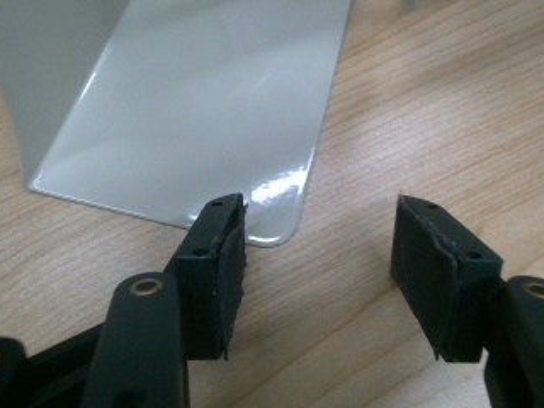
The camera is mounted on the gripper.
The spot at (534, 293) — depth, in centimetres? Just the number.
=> 6.1
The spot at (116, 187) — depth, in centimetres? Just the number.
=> 11.9
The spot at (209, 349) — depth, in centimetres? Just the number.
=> 7.2
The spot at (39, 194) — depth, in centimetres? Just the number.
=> 11.8
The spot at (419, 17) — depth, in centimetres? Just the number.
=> 14.6
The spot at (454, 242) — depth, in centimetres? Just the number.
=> 7.0
